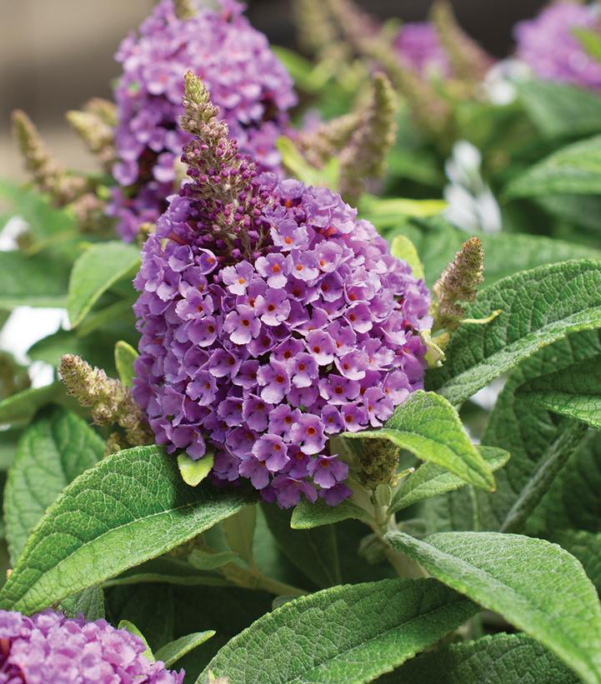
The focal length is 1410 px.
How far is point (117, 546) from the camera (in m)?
0.312
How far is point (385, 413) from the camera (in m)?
0.319
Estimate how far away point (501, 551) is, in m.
0.312
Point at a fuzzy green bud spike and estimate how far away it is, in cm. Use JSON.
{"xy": [370, 142], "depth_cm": 42.7}
